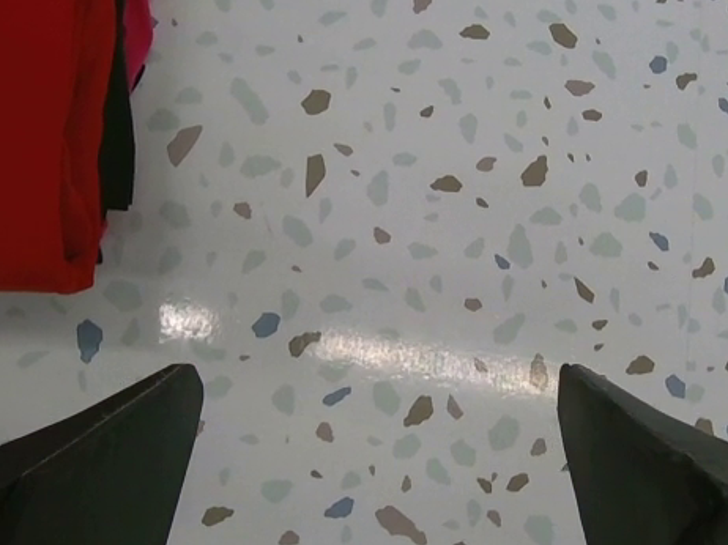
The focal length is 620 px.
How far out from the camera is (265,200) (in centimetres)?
35.1

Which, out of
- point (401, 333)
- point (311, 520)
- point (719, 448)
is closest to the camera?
point (719, 448)

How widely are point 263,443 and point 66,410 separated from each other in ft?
0.322

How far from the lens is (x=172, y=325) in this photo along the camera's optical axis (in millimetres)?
330

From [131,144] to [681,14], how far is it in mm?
377

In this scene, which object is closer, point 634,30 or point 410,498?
point 410,498

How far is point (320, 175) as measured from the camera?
0.358m

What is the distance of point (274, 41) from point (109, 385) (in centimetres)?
21.6

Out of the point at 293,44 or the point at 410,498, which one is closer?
the point at 410,498

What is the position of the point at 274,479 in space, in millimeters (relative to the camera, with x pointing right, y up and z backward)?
(-45, -107, -319)

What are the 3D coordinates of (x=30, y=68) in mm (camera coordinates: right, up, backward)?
(-127, 78, -244)

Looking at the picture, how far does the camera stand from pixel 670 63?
0.409 meters

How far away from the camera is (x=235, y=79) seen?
364mm

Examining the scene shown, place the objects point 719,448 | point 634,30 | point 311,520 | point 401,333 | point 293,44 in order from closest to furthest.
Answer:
point 719,448 → point 311,520 → point 401,333 → point 293,44 → point 634,30

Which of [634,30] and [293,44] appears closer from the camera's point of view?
[293,44]

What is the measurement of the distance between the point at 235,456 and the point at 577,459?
0.227 m

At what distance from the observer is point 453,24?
392 millimetres

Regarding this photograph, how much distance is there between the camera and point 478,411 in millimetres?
340

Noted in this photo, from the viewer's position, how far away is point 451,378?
342mm

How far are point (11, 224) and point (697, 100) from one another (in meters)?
0.410

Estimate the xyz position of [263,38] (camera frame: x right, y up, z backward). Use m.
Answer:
(-0.059, 0.140, -0.372)

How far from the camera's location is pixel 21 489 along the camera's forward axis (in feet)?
0.270

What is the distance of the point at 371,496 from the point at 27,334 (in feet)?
0.634
